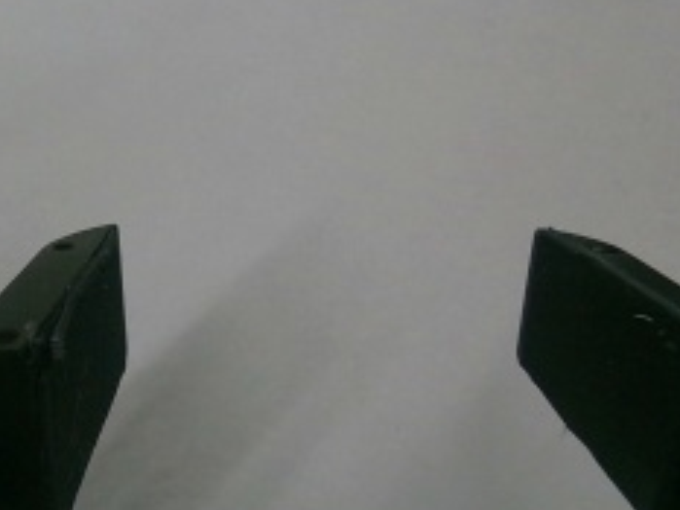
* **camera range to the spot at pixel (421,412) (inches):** 5.9
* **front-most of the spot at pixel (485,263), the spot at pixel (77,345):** spot at pixel (77,345)
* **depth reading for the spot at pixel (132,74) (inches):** 6.7
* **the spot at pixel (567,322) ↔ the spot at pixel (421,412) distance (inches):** 2.4
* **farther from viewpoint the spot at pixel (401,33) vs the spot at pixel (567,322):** spot at pixel (401,33)
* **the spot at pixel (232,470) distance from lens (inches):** 5.1
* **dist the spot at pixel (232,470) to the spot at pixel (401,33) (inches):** 6.0
